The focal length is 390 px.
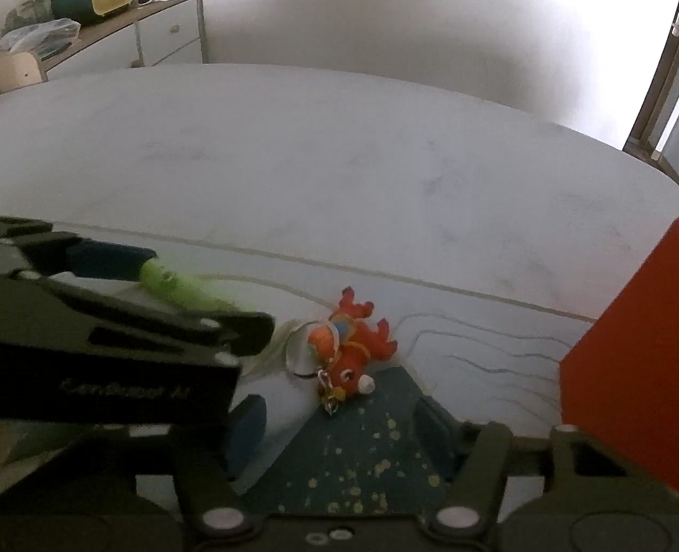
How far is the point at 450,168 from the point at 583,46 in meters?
0.815

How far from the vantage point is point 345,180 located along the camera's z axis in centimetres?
26.4

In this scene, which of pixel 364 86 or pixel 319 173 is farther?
pixel 364 86

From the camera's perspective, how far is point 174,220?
240mm

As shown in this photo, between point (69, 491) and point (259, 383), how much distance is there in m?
0.111

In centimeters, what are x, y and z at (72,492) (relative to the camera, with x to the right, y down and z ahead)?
(-4.8, 3.7, 5.0)

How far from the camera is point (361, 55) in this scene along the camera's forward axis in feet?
2.914

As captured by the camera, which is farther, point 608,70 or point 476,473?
point 608,70

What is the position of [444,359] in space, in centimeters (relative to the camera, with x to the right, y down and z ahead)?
(4.9, 3.8, 17.4)

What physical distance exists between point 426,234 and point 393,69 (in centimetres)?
84.6

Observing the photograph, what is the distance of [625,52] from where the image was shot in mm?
654

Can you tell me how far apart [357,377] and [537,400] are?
86mm

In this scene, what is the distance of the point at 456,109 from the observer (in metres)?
0.351

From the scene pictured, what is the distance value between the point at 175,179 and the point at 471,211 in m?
0.212

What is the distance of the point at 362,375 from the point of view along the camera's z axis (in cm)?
15.7

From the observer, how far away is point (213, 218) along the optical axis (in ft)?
0.785

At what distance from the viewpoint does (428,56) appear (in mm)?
861

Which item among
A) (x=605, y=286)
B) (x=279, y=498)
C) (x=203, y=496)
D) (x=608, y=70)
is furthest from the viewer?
(x=608, y=70)

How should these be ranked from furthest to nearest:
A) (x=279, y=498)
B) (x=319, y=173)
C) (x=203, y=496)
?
(x=319, y=173) → (x=279, y=498) → (x=203, y=496)

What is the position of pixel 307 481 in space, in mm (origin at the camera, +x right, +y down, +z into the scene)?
(-12, 76, 132)

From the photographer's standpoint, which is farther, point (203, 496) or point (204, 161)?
point (204, 161)

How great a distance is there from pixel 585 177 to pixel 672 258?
0.232 metres

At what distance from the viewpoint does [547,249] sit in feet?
0.737
